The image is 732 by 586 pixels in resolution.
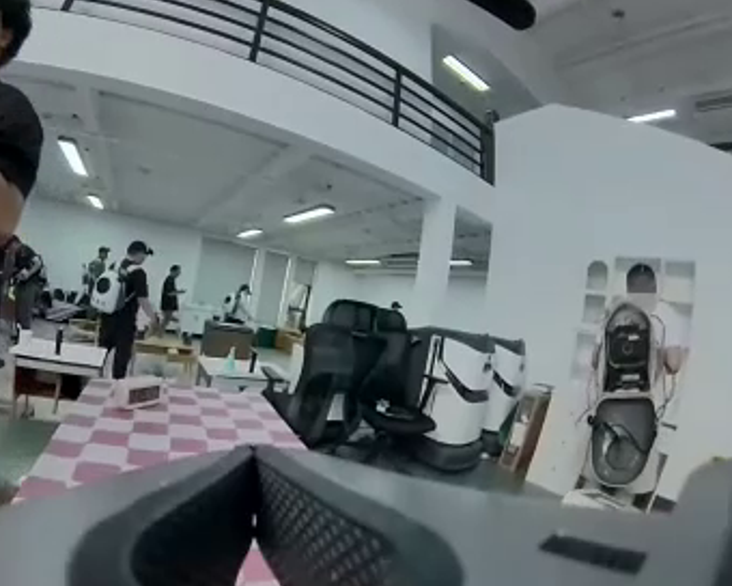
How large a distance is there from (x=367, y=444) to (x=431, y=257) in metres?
1.918

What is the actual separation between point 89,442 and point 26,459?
183.7cm

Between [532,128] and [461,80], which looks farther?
[461,80]

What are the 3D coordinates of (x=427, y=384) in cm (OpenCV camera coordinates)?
(49.0, 70.0, 259.3)

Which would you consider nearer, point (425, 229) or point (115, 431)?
point (115, 431)

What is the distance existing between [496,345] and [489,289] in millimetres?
1057

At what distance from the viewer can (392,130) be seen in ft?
9.551

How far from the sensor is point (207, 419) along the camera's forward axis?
2.555 feet

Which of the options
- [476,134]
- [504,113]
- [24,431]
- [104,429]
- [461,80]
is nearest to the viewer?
[104,429]

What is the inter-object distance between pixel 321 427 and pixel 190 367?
314.7 cm

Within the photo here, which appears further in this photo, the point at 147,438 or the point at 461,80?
the point at 461,80

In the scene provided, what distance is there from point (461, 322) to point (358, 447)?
14.776ft

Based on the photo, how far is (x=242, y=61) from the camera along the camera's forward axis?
6.454 ft

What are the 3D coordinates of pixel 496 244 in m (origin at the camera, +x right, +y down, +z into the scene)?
(1.529, -0.548, 3.929)

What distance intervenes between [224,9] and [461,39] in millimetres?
3479

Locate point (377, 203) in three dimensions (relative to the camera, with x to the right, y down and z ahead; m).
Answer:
(0.191, -1.212, 4.498)

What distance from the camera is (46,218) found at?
12.805 feet

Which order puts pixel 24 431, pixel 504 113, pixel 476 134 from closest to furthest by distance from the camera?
pixel 24 431 → pixel 476 134 → pixel 504 113

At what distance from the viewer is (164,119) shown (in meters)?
2.400

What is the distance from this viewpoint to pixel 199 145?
9.627ft

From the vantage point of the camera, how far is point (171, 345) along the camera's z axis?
3662mm

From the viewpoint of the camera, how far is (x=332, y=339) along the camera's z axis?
66.31 inches

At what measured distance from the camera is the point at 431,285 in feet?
11.114
